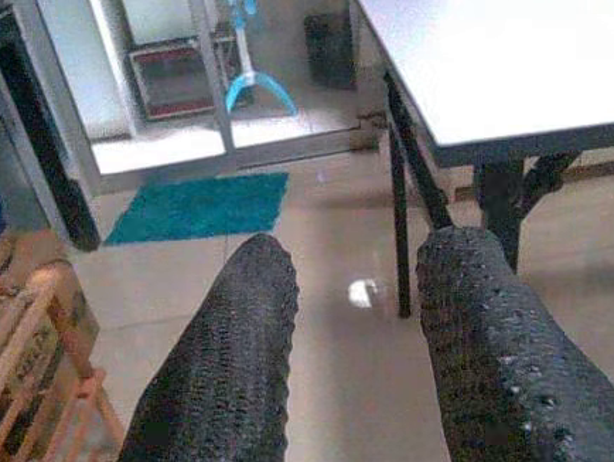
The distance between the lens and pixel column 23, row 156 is 57.8 in.
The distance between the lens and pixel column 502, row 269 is 3.2 in.
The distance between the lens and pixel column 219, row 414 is 2.4 in.
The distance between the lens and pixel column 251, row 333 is 2.8 in.
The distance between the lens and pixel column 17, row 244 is 44.2 in.
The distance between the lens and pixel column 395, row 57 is 21.7 in.
